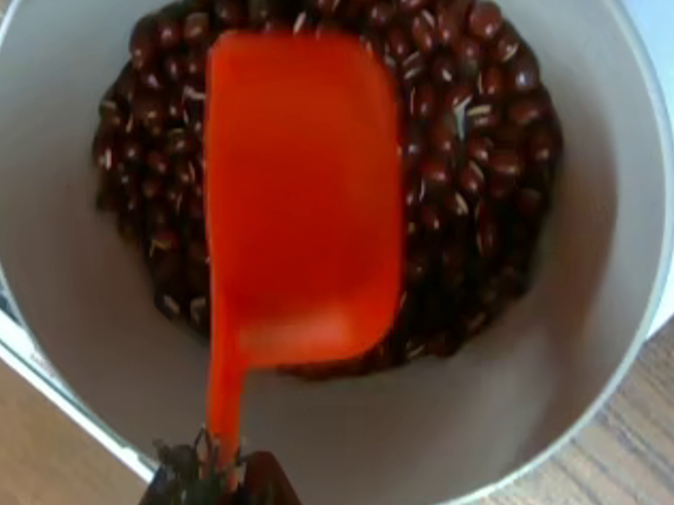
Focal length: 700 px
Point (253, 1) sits 14.1 cm from the camera.
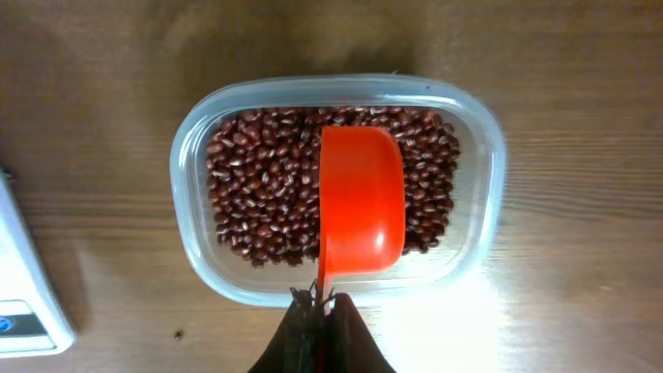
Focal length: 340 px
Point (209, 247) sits 17.9 cm from the camera.
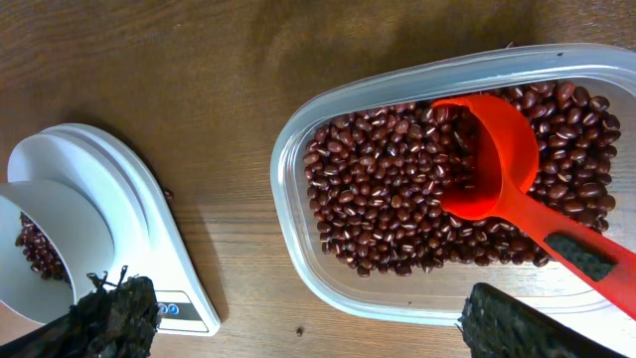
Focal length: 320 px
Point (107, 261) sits 25.4 cm from the camera.
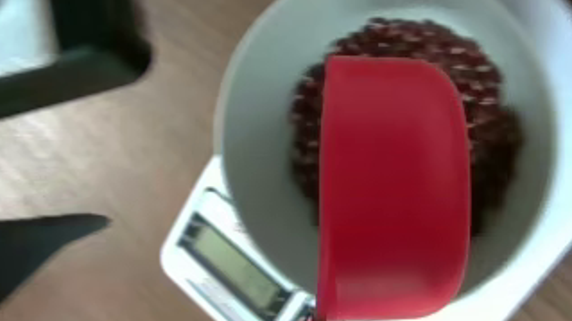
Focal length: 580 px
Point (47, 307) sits 38.3 cm from the camera.
